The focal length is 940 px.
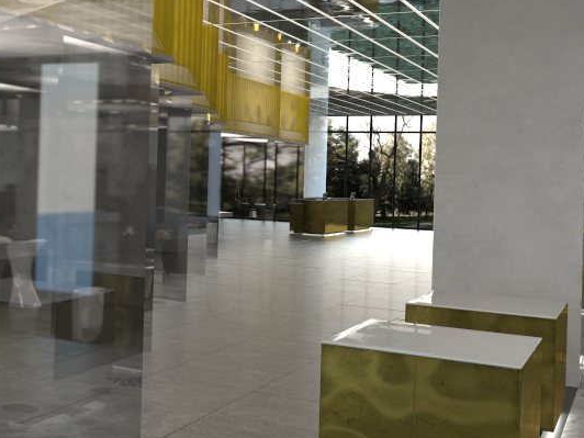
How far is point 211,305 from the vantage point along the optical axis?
1765 cm

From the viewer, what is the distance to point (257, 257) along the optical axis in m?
29.2

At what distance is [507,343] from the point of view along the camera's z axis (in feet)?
26.6

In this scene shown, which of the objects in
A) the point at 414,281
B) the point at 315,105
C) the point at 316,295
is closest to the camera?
the point at 316,295

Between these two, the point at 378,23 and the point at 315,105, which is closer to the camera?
the point at 378,23

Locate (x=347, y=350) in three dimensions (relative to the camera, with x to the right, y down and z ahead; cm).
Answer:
(35, 95, 740)

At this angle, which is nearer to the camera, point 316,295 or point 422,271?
point 316,295

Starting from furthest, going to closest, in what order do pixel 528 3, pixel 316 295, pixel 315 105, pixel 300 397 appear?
pixel 315 105 → pixel 316 295 → pixel 528 3 → pixel 300 397

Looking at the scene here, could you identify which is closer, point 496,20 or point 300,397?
point 300,397

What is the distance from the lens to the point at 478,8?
1307cm

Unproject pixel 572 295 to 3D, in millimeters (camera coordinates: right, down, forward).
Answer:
(3113, 879, 12898)

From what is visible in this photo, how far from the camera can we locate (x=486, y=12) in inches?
514

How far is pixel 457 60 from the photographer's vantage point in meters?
13.2

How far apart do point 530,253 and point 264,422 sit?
484 cm

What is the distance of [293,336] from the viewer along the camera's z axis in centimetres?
1490

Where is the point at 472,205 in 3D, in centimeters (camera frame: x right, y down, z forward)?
(212, -19, 1317)

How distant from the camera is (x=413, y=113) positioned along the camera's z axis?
2040 inches

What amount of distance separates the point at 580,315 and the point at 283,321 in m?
4.93

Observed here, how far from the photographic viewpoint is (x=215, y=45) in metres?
22.7

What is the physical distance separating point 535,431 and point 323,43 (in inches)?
731

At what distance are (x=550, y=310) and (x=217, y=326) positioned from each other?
594 cm

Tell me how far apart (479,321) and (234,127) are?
23646mm

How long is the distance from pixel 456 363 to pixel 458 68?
6.70 m
